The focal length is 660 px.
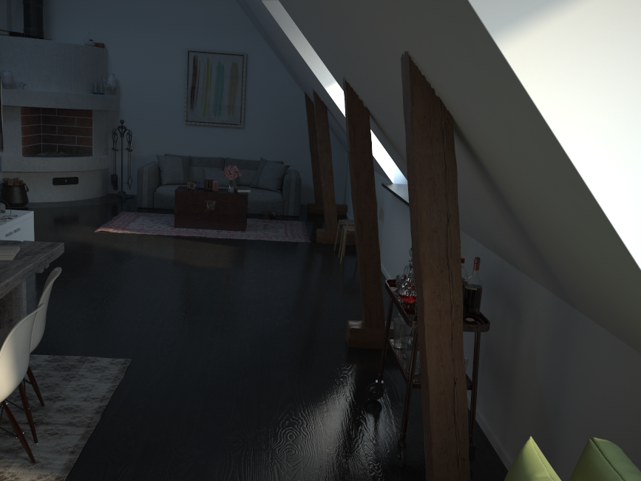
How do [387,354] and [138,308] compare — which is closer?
[387,354]

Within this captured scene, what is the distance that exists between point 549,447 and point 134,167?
9.33 meters

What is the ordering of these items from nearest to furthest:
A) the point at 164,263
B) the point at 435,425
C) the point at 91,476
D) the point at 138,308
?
the point at 435,425 < the point at 91,476 < the point at 138,308 < the point at 164,263

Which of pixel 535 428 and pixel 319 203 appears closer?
pixel 535 428

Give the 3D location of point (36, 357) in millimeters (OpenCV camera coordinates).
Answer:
(-1779, 730, 4107)

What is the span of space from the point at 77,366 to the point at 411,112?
9.09ft

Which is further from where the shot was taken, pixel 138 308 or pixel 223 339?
pixel 138 308

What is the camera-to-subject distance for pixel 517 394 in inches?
124

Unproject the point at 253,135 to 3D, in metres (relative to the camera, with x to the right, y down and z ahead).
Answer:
(-1.10, -1.75, 10.92)

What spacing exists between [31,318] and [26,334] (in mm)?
68

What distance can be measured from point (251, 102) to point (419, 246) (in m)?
8.87

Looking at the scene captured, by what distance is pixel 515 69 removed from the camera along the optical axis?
147 centimetres

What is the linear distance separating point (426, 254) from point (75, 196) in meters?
8.76

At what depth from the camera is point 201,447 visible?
3194 millimetres

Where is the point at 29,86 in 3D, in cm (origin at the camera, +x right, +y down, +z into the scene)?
(-412, -218, 935)

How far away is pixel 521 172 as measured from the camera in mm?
1964

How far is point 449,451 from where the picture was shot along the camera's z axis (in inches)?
101

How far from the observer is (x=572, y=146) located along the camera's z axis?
1512 millimetres

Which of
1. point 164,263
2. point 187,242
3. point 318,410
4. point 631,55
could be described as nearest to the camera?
point 631,55

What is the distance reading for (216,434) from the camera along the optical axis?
333cm

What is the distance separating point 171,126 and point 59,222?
10.2 feet

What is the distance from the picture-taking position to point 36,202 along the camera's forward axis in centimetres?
967

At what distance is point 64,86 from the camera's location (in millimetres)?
9656
